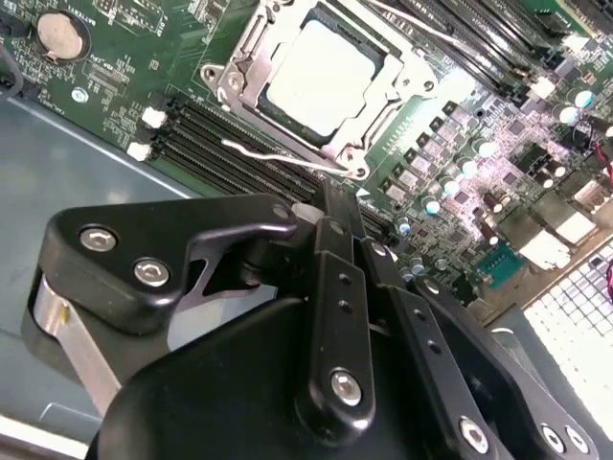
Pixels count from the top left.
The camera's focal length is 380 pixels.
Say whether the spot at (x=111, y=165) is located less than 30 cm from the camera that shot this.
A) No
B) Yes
B
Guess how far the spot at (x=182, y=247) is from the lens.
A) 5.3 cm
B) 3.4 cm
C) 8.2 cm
C
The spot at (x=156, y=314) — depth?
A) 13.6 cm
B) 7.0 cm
B
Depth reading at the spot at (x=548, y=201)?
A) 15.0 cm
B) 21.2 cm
B
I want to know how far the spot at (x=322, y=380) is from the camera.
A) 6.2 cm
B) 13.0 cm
A
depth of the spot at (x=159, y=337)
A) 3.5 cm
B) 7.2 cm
B
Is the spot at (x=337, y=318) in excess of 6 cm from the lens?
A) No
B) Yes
B
